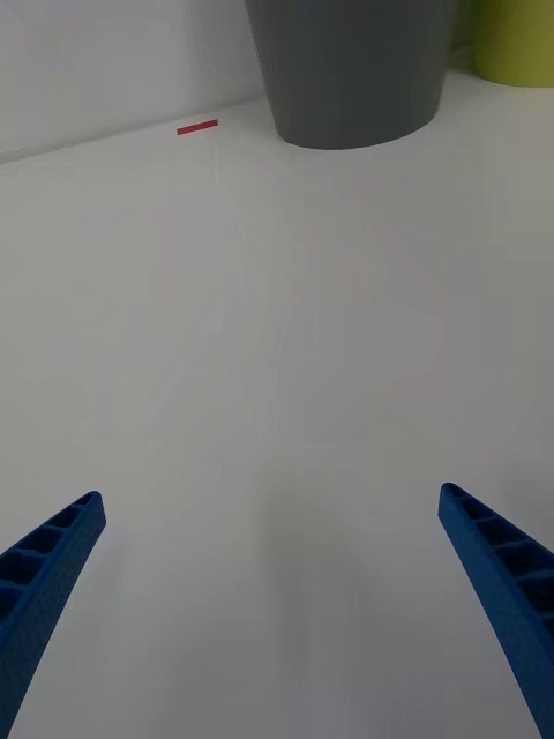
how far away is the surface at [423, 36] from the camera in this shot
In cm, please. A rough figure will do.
That's 34 cm.
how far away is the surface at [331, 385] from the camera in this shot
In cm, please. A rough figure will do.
That's 23 cm.
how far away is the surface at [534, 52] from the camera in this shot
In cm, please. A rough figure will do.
That's 40 cm.
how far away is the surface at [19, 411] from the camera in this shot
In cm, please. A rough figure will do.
That's 25 cm.
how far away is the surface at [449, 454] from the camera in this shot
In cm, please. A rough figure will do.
That's 19 cm.
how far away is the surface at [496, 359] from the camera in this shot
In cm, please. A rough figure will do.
That's 22 cm.
